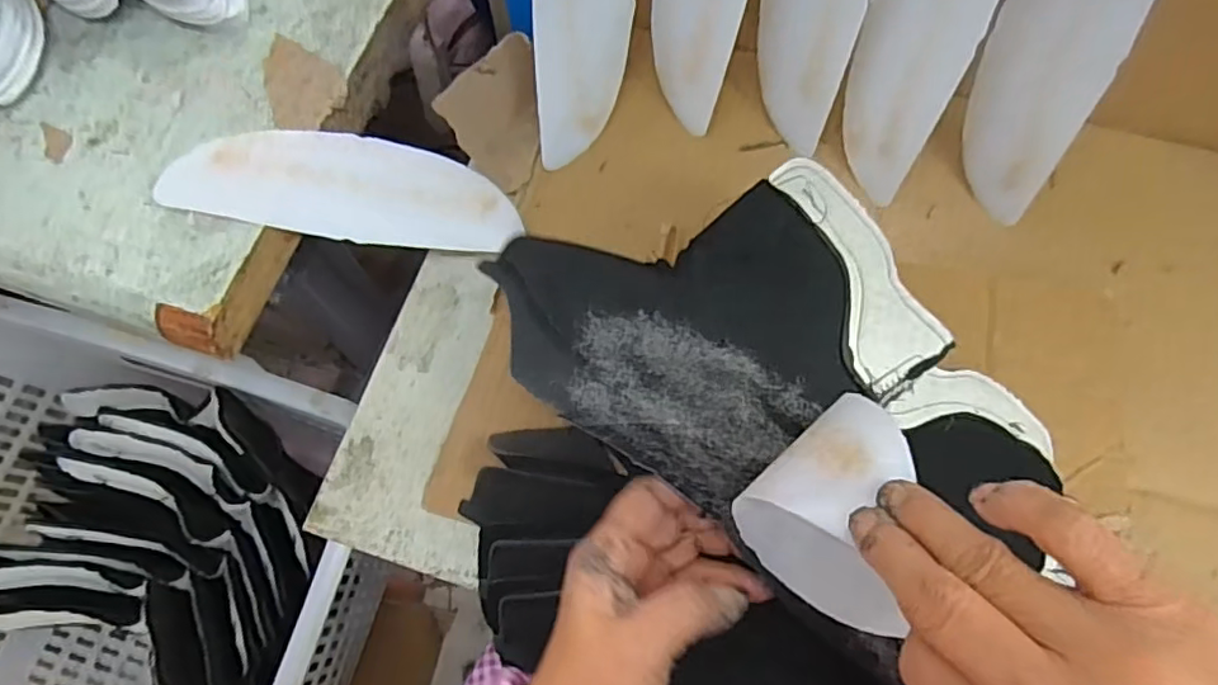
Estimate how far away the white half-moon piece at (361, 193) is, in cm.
46.0
